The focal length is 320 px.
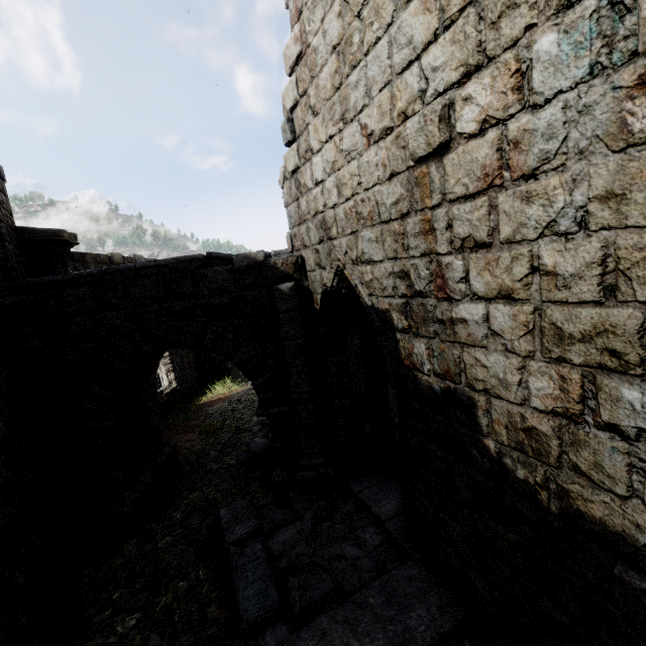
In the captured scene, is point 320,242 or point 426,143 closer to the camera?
point 426,143

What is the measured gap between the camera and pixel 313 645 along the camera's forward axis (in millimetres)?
3500

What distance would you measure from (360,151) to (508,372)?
9.27ft

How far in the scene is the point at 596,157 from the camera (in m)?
1.79

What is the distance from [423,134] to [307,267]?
337cm

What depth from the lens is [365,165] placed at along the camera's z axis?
3.68 metres

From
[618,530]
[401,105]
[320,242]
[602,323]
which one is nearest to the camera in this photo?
[602,323]

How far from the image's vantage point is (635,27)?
1.56m

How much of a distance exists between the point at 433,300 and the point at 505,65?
1.80 meters

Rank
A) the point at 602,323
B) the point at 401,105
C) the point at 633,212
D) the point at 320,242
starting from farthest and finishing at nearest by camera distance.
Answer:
the point at 320,242
the point at 401,105
the point at 602,323
the point at 633,212

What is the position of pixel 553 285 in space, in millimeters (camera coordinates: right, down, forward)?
(1520, -249, 2129)

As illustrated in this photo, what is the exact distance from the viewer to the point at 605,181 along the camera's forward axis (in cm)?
178

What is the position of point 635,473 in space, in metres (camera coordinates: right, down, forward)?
(1.87, 0.90, 1.93)

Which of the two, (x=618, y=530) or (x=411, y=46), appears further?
(x=411, y=46)

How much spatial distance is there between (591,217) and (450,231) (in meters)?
1.05

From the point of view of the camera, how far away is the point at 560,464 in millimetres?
2334

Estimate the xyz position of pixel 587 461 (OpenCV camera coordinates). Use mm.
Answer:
(1772, 928, 2160)

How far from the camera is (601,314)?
1.92m

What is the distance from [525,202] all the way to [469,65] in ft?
3.63

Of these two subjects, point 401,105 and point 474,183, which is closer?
point 474,183

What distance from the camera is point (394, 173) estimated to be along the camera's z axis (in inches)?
129

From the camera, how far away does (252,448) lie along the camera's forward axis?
27.0 feet

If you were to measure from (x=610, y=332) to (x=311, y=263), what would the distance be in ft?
14.2
